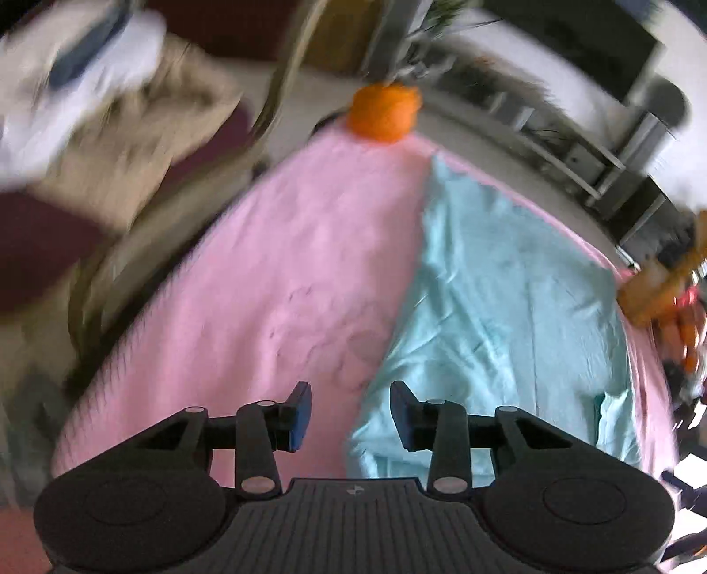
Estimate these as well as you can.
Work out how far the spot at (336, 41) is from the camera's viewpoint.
It's about 154.4 cm away.

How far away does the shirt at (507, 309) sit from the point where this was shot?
Its depth is about 29.6 cm.

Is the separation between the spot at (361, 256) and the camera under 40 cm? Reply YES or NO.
YES

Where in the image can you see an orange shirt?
I don't see any orange shirt in this image.

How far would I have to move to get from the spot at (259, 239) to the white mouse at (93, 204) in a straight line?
I don't see the white mouse anywhere in the frame.

